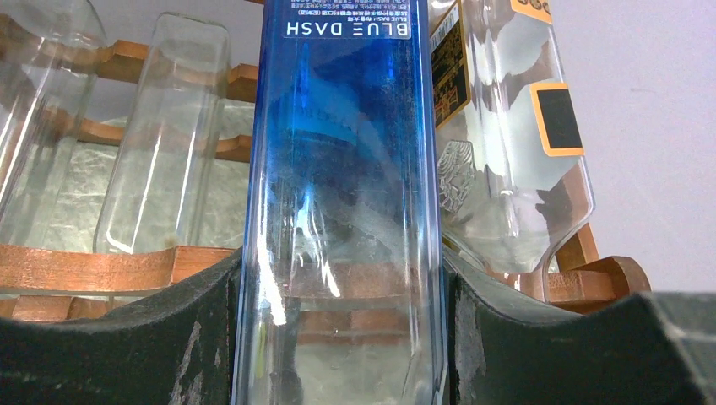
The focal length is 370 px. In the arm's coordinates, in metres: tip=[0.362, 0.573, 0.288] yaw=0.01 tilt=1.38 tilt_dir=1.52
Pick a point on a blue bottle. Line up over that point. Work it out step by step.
Blue bottle: pixel (341, 273)
Spot straight below the gripper: (350, 246)
Error right in the picture ≈ -0.012 m
Error up in the picture ≈ -0.024 m
Picture right, in the arm's axes = (cos(yaw), sin(yaw)) = (cos(0.01), sin(0.01)) = (1.000, 0.010)
Picture up, in the arm's axes = (-sin(yaw), cos(yaw)) = (-0.010, 1.000)
Move = error right × picture right + error up × picture up = -0.012 × (1.000, 0.010) + (-0.024) × (-0.010, 1.000) = (-0.012, -0.024) m
Target = tip + move = (0.362, 0.573) + (-0.012, -0.024) = (0.350, 0.549) m
Length of the move = √((-0.012)² + (-0.024)²) = 0.027 m
Already lined up (within 0.02 m)? 0.027 ≥ 0.02, so no
